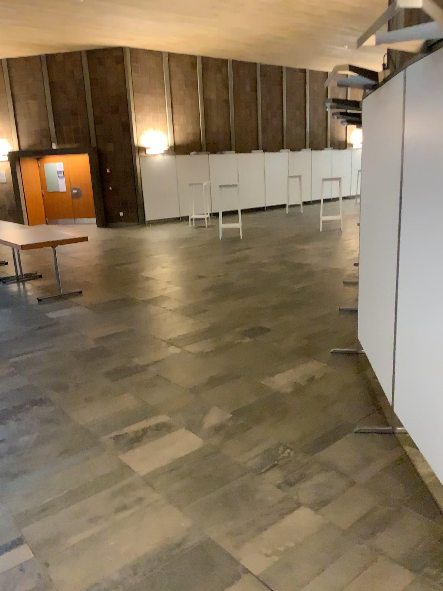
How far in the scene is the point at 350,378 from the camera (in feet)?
11.6

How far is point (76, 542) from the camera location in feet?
6.82

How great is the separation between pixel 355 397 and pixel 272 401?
56 cm

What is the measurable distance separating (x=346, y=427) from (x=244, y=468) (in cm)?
71

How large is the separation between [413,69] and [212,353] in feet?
8.53

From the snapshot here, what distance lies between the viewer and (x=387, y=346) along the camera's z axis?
294 centimetres

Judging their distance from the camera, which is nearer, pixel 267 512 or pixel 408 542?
pixel 408 542

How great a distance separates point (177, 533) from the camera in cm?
211

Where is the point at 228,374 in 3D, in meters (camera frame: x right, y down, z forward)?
(0.06, 0.64, 3.68)

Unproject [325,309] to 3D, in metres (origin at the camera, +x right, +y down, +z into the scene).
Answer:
(1.05, 0.20, 4.93)

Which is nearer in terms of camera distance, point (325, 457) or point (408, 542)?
point (408, 542)

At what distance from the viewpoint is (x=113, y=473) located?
2539 mm

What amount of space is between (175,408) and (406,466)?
56.7 inches

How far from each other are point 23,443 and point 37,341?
1924 mm

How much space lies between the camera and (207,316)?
195 inches

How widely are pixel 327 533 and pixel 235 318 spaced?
2899mm

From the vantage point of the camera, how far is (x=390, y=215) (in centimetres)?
298

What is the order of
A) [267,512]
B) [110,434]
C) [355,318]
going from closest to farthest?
[267,512]
[110,434]
[355,318]

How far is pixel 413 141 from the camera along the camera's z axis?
2.26m

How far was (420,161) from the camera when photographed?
221 cm

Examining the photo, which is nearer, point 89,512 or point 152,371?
point 89,512

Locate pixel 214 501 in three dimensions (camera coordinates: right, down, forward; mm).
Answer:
(-28, 996, 2303)

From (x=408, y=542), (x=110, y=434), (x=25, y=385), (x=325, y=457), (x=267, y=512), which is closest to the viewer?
(x=408, y=542)
